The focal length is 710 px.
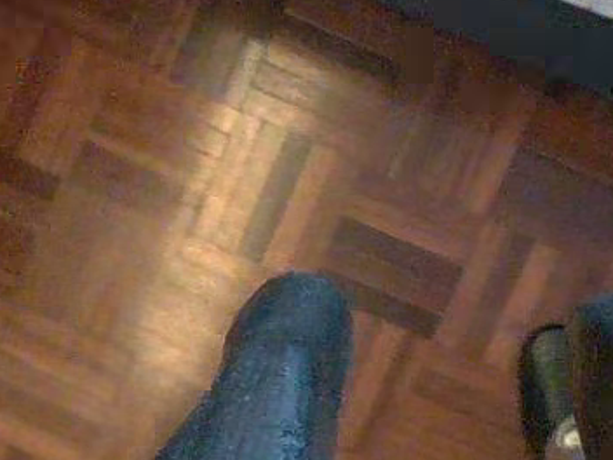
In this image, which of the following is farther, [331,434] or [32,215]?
[32,215]

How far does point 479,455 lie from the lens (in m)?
0.629

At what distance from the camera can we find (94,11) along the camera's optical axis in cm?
68.8

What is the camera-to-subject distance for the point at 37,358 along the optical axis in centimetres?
68.2

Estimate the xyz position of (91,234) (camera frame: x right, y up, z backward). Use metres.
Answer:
(-0.198, -0.006, -0.681)

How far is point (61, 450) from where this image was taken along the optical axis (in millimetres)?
676

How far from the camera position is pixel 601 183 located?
24.51 inches

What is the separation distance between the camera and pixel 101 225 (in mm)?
680

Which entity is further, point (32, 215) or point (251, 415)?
point (32, 215)

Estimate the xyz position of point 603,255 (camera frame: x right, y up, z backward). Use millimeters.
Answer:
(275, -23, -619)

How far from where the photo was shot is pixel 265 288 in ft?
0.312

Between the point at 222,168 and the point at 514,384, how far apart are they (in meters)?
0.339

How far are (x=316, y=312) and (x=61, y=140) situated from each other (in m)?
0.650

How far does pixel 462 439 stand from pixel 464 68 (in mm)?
346

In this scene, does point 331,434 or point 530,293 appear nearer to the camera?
point 331,434

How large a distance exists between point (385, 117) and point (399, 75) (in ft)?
0.133

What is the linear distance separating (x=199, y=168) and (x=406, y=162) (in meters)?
0.191

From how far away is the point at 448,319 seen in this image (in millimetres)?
637

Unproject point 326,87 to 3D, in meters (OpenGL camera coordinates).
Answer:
(0.019, 0.130, -0.659)

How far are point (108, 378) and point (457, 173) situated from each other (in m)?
0.376

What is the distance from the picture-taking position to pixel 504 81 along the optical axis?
637mm
